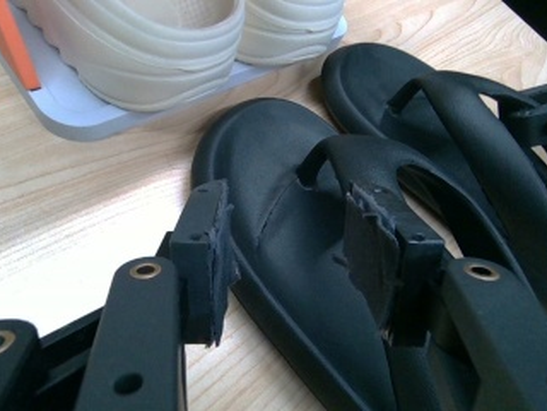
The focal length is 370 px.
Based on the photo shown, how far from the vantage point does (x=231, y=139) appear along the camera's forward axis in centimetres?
19.6

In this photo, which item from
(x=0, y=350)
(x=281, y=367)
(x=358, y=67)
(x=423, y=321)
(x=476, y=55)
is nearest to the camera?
(x=0, y=350)

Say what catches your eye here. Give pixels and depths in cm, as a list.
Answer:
- beige shoes (146,33): 15.4 cm

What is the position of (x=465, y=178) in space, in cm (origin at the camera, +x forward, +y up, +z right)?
(25.2, 1.7, 12.6)

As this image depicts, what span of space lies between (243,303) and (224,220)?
84 millimetres

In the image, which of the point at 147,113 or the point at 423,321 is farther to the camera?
the point at 147,113

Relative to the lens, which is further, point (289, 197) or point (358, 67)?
point (358, 67)

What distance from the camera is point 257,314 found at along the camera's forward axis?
16.4 centimetres

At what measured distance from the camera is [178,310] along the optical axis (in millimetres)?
63

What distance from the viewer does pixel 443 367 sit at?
72 millimetres

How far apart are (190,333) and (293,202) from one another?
123 mm

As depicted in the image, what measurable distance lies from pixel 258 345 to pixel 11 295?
107 millimetres

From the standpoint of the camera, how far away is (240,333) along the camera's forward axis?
172mm

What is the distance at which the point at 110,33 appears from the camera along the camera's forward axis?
0.513 feet

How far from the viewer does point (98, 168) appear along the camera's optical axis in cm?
18.2

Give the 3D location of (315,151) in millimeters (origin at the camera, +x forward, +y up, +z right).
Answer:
(193, 28, 21)

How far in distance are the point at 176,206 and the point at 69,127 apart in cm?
6.5

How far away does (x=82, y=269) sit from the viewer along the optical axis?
0.158 m
